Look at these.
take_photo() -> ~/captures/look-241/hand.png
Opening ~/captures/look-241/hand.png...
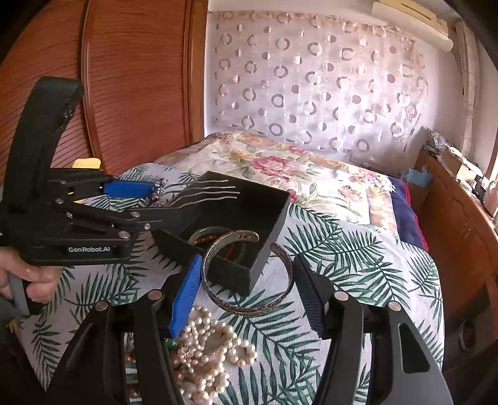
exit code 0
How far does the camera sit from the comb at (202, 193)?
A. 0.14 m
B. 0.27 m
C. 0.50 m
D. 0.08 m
B.
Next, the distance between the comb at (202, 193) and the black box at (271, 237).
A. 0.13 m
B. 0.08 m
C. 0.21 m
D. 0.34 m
A.
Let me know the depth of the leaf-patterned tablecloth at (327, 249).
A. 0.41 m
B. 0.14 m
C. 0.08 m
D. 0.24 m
D.
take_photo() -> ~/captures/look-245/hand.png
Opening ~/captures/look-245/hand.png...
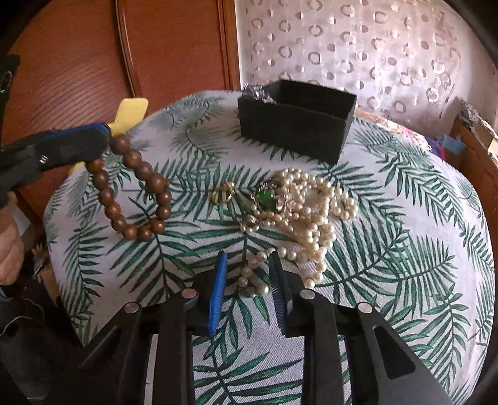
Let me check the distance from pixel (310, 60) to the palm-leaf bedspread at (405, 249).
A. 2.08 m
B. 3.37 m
A.
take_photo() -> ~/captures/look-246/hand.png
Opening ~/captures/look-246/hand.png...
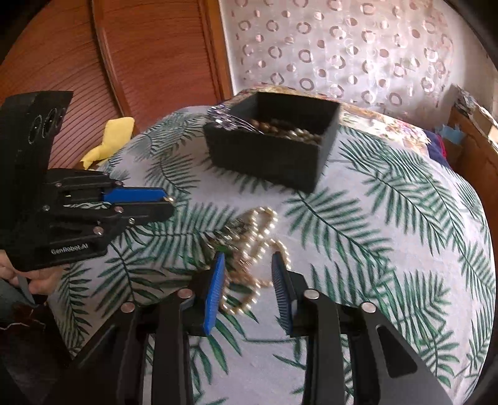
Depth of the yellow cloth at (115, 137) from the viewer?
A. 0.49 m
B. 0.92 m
A.
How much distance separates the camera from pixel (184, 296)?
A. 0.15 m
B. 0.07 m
B.
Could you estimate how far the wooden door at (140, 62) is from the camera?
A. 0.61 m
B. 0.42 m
A.
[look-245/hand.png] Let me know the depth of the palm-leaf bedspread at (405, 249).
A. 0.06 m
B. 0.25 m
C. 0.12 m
C.
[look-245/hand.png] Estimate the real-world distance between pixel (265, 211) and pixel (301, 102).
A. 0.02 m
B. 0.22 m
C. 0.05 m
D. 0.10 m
B.
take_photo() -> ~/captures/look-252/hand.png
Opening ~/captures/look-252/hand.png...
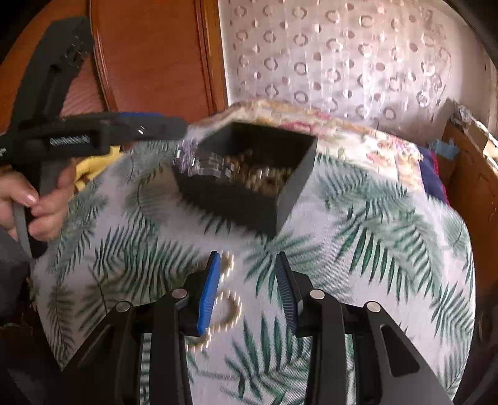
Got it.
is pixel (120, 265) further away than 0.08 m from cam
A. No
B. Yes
B.
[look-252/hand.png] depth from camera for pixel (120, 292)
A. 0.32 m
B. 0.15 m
B.
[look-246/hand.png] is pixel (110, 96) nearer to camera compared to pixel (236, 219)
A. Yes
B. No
B.
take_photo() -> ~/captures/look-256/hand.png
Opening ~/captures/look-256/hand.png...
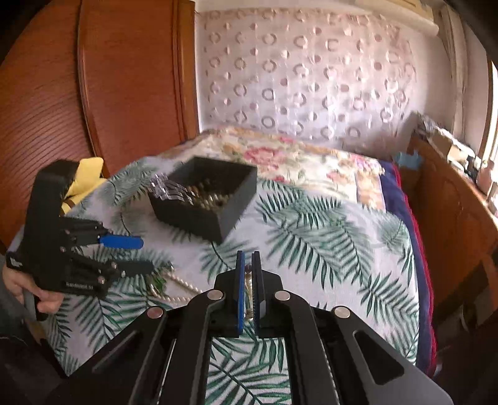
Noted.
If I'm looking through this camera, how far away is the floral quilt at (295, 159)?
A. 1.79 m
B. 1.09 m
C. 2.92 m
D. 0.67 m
B.
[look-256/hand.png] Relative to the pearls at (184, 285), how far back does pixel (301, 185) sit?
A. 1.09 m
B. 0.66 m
B.
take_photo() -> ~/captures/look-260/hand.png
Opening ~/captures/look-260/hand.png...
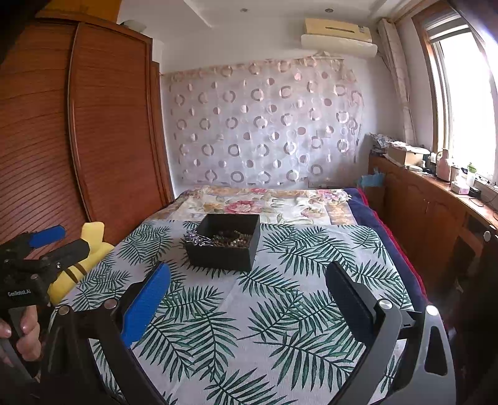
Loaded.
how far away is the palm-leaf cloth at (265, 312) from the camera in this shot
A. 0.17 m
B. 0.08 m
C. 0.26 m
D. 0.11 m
C.
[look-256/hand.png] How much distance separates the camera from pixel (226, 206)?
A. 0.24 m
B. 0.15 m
A.
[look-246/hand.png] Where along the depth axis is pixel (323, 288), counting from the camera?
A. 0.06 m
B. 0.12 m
B.
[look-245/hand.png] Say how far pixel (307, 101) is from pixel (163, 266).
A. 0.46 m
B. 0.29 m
B.
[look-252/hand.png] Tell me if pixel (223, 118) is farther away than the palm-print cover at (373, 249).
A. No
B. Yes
B.
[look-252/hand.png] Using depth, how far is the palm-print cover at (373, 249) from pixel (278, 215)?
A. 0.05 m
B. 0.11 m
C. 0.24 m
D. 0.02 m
B.
